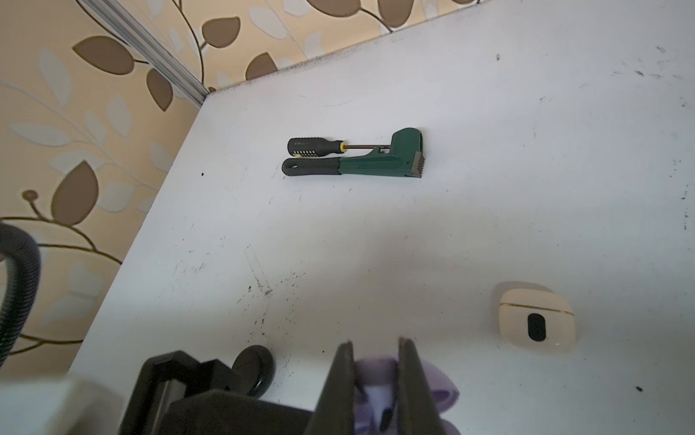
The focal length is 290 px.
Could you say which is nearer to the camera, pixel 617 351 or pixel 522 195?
pixel 617 351

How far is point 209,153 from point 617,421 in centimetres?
66.7

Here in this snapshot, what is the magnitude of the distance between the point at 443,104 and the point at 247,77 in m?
0.51

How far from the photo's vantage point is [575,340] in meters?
0.21

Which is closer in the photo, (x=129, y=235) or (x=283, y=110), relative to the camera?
(x=283, y=110)

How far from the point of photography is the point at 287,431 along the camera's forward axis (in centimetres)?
12.1

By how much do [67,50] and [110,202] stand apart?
0.26 m

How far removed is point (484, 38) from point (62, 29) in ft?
2.42

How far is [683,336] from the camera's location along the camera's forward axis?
191 millimetres

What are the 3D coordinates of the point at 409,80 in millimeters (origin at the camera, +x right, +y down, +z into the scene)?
(100, -202, 432)

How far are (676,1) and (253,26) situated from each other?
0.66m

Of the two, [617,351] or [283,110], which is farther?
[283,110]

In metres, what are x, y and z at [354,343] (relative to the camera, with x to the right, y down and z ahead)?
(0.009, 0.118, 0.302)

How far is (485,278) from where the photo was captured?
26.8 cm

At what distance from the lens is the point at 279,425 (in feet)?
0.40

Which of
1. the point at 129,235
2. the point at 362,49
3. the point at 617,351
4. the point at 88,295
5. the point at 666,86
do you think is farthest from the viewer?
the point at 129,235

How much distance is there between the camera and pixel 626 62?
288 millimetres

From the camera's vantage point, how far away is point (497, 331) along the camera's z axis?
0.25m

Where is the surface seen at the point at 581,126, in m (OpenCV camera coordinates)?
(0.254, -0.092, 0.284)

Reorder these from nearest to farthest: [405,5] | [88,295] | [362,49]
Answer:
1. [405,5]
2. [362,49]
3. [88,295]

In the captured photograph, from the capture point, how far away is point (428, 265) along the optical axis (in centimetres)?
29.8

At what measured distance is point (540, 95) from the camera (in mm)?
320

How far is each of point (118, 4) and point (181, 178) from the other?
13.81 inches
